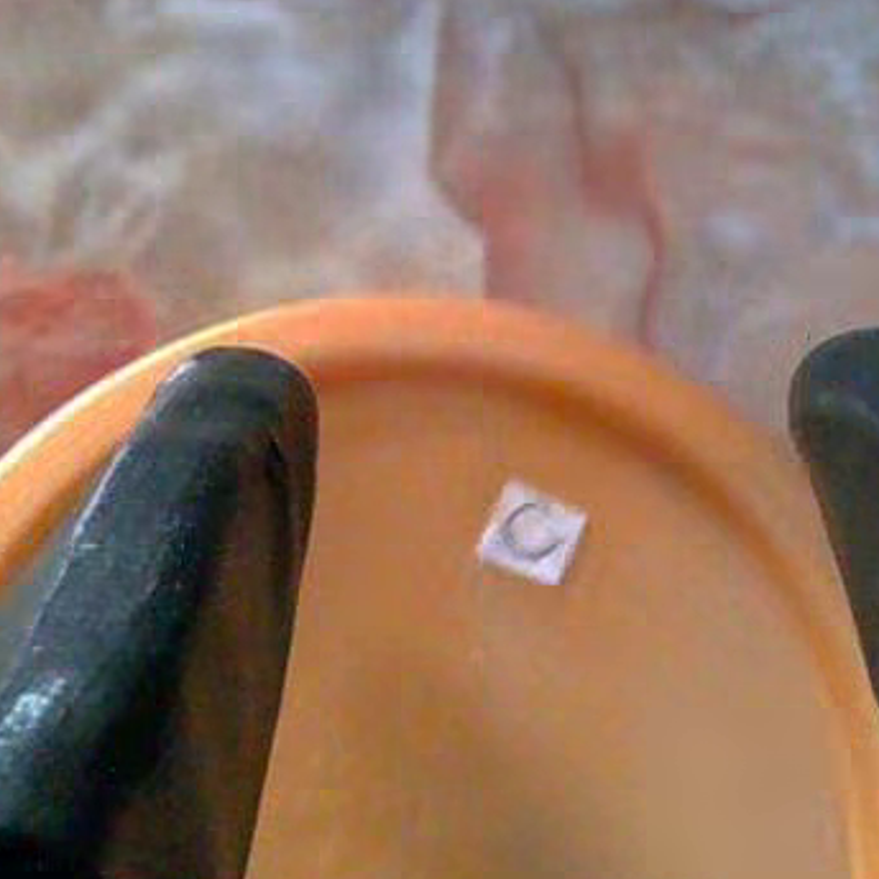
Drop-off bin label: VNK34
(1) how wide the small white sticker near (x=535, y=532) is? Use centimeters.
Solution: 1.2
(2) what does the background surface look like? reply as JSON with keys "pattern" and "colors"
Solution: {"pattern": "blurry, mottled", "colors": ["grey", "beige", "red"]}
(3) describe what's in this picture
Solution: Two dark gripper fingers reach over a rounded orange dish-like object holding a small white square marked with a C-like shape, with a blurry mottled surface behind.
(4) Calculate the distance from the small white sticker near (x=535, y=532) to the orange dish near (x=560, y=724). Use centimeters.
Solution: 2.5
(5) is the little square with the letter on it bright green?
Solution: No, it's white.
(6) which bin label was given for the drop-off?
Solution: The drop-off bin label is VNK34.
